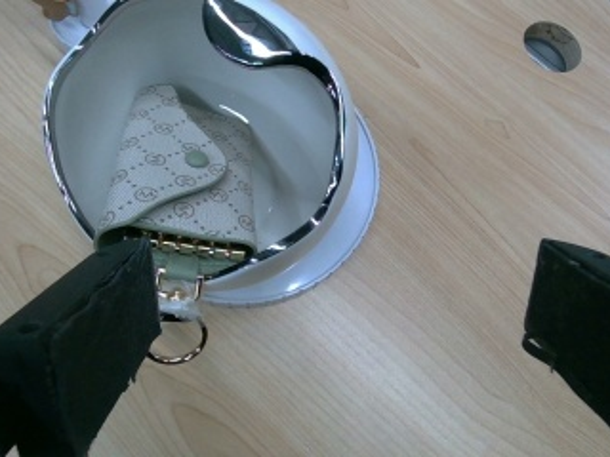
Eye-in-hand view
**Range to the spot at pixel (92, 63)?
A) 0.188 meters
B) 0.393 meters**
A

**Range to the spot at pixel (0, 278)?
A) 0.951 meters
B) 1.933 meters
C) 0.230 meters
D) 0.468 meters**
C

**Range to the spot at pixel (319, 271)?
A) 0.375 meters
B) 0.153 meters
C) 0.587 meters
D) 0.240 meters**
D

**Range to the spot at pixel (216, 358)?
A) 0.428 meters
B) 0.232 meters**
B

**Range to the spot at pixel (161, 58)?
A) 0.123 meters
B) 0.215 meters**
B

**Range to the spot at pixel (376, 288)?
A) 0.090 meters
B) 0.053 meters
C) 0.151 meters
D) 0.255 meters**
D

